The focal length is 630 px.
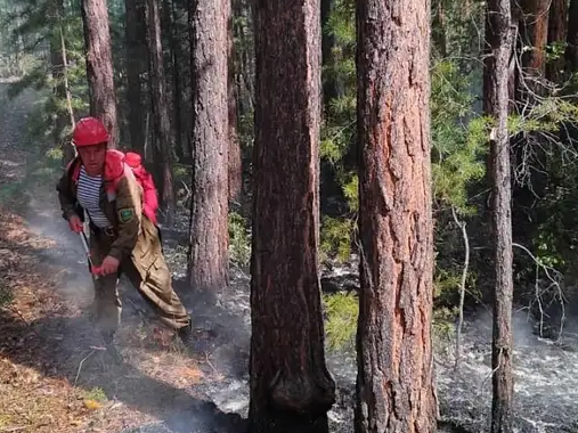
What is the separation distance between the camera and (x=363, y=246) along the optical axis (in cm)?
409

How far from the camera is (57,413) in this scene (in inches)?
222

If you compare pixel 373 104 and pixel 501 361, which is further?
pixel 501 361

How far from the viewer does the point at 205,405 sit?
598 cm

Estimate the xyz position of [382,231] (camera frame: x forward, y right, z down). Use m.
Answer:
(3.97, 0.58, 0.10)

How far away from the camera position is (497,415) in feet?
18.3

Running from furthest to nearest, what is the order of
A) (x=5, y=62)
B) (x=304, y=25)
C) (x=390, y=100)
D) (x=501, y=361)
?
(x=5, y=62) > (x=501, y=361) > (x=304, y=25) > (x=390, y=100)

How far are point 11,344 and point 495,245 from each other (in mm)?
5251

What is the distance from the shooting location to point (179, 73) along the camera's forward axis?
22.2m

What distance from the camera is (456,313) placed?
8295 millimetres

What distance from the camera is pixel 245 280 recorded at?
990 centimetres

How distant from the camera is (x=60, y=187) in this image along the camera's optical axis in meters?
5.98

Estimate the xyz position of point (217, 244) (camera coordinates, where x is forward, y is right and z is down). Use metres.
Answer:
(8.73, -1.01, 0.39)

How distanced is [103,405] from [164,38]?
59.6 feet

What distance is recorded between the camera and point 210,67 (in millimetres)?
8227

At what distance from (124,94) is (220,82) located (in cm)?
1533

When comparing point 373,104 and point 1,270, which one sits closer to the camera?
point 373,104

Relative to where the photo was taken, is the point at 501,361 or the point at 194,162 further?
the point at 194,162

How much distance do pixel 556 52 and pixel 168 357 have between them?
23.5ft

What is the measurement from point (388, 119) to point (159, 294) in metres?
3.47

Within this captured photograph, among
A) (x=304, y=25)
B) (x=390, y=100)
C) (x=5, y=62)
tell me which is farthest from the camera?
(x=5, y=62)

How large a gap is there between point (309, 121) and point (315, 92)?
0.25m

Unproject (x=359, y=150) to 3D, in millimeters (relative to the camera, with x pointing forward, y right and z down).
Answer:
(4003, 447, -418)
